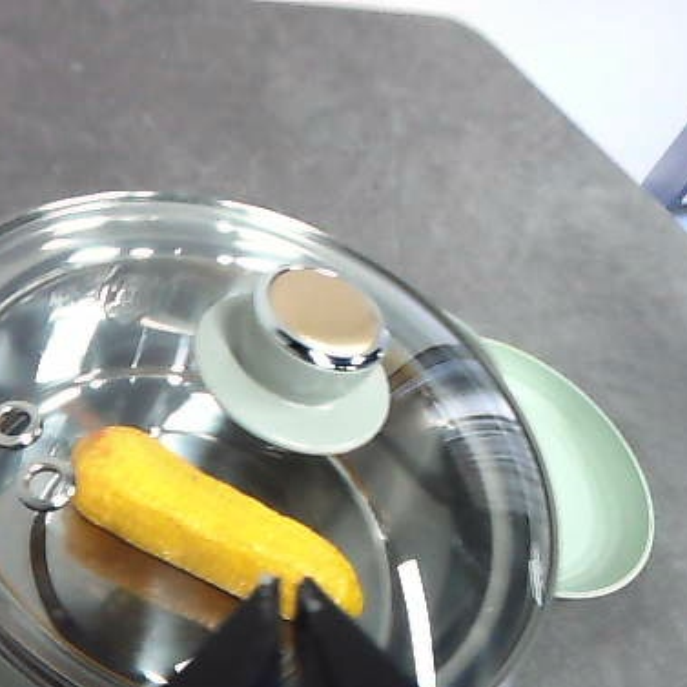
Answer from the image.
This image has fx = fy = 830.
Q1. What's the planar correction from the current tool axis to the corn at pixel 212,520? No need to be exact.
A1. You'd move 3 centimetres left and 7 centimetres down.

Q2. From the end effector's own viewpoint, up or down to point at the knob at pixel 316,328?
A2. Camera frame says up.

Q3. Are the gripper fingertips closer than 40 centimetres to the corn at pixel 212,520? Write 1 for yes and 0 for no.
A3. 1

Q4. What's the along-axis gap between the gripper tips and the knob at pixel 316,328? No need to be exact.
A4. 14 centimetres forward.

